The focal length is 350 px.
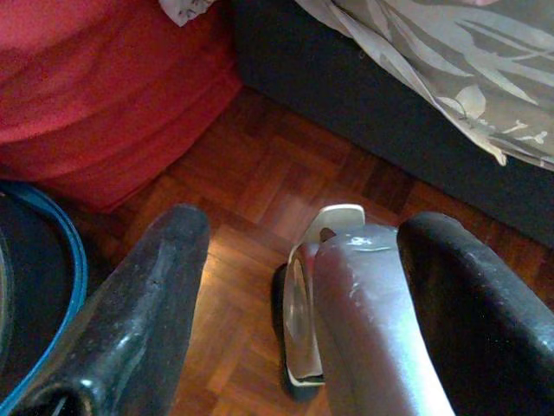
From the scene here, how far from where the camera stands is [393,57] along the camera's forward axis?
347 millimetres

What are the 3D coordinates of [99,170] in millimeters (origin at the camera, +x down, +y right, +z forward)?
(-44, -217, 426)

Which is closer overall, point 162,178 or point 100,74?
point 100,74

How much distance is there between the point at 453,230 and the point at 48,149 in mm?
381

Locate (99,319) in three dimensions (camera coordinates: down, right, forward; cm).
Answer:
(1.8, -2.9, 5.7)

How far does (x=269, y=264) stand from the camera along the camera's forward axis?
1.917 ft

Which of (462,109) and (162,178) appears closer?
(462,109)

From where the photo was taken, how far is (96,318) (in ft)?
0.188

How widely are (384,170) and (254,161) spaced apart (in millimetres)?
231

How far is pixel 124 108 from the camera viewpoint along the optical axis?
1.273 ft

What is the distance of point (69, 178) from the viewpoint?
40.0cm

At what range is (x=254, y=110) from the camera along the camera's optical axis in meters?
0.626

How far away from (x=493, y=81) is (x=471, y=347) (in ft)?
1.084

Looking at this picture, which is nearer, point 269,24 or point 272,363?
point 269,24

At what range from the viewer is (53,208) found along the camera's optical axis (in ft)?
1.273

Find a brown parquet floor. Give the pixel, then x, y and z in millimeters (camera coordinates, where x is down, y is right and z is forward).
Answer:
(260, 173), at (-57, -30, 612)

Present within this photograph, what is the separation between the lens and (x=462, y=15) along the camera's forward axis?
0.276m

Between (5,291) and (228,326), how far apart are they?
342 millimetres
